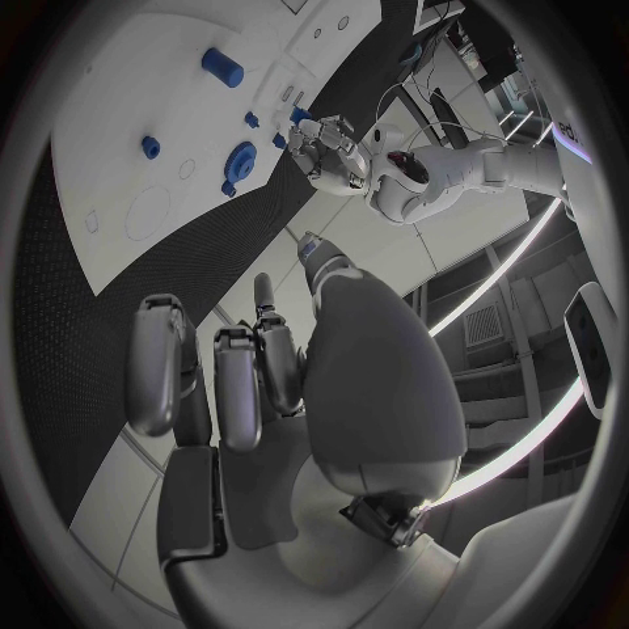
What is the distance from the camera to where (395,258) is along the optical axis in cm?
143.1

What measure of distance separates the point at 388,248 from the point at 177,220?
1.546 meters

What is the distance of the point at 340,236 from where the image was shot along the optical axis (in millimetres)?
1549

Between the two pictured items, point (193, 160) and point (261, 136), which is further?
point (261, 136)

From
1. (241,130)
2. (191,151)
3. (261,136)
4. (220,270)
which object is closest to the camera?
(191,151)

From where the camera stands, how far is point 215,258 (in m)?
0.476

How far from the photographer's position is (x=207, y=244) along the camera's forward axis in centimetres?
37.0

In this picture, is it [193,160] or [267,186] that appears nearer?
[193,160]

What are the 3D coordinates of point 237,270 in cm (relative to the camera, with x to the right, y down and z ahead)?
(-36.4, -17.6, 84.1)

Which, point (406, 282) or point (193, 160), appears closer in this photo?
point (193, 160)

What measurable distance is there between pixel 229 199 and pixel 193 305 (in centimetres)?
38.0

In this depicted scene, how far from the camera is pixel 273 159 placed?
1.119 ft

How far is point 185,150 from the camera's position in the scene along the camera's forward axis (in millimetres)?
137

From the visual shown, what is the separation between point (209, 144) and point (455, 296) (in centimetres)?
316.8

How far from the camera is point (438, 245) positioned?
124.4cm

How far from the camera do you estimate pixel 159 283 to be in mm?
267

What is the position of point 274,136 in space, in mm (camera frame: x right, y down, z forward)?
(-68, -273, 271)

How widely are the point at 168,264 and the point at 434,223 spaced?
169.7 cm

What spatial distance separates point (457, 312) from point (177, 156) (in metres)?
2.092

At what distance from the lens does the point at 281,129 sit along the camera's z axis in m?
0.264

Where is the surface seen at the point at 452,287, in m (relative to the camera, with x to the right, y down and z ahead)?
(2.260, -0.336, 2.255)

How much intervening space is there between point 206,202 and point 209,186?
29mm

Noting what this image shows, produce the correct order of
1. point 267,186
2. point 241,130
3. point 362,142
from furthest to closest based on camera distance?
point 362,142
point 267,186
point 241,130
